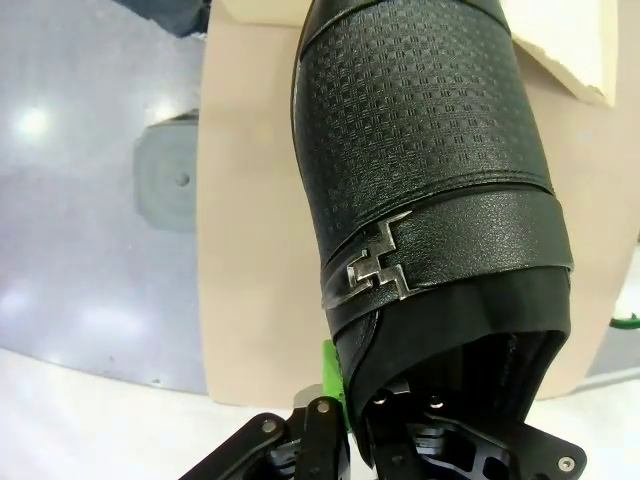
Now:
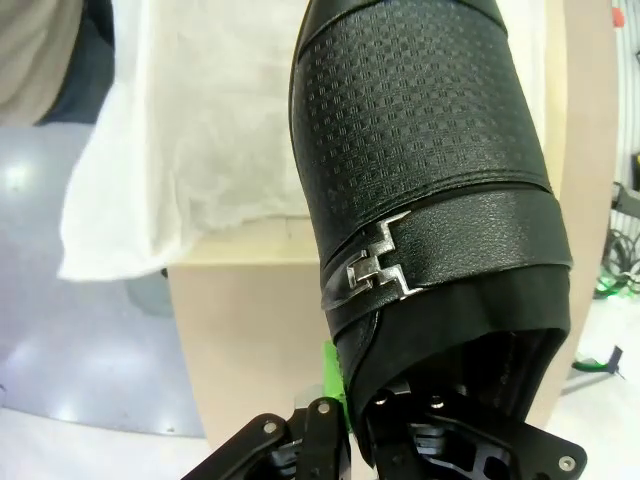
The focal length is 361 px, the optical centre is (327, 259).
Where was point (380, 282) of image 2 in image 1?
moved
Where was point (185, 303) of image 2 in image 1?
[222, 119]
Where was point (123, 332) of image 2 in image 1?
[125, 267]
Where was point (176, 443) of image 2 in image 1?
[164, 397]
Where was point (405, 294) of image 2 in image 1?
moved
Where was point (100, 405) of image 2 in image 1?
[89, 348]
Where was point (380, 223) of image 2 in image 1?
moved
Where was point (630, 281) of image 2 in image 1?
out of view
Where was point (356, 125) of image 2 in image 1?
moved
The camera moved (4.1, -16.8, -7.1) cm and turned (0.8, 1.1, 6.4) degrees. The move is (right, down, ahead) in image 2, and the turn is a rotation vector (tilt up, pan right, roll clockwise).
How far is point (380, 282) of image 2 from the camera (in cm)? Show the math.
In image 1: it moved, so can't triangulate
Depth by eye ≈ 9.3 cm
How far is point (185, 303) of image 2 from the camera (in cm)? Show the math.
In image 1: (222, 119)
Lens distortion: too large to triangulate
Depth by eye ≈ 39.1 cm
